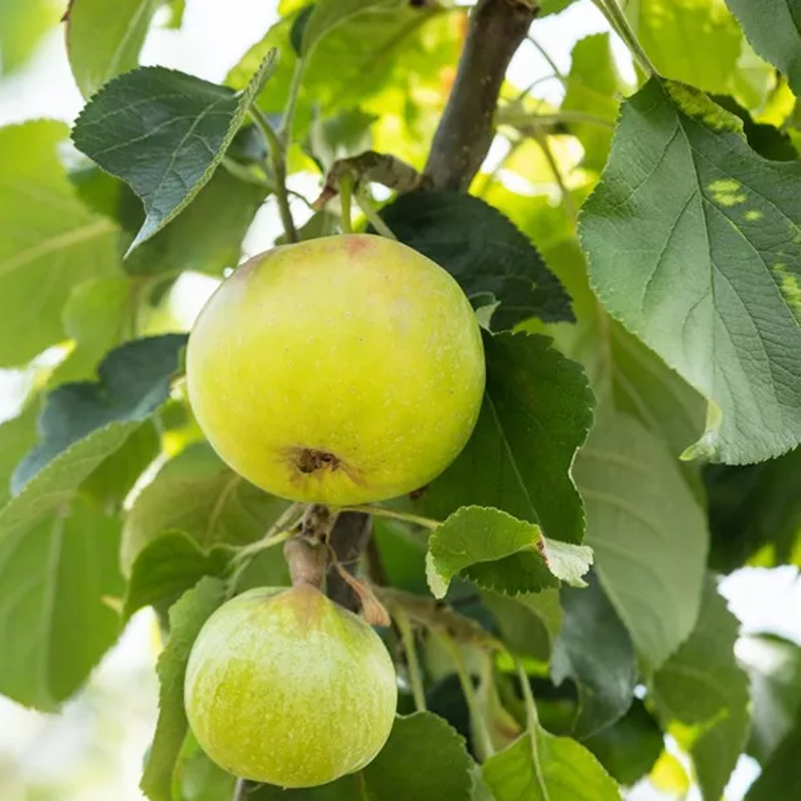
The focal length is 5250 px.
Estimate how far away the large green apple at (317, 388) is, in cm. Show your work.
Edge pixels: (185, 371), (485, 371)
Physical size ≈ 6.7 cm
Size in the image = 485 - 185 = 300 px
Distance from the camera = focal length × physical size / size in the image = 5250 × 6.7 / 300 = 117.2 cm
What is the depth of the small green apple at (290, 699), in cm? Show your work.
Edge pixels: (183, 687), (397, 687)
Physical size ≈ 4.8 cm
Size in the image = 397 - 183 = 214 px
Distance from the camera = focal length × physical size / size in the image = 5250 × 4.8 / 214 = 117.8 cm
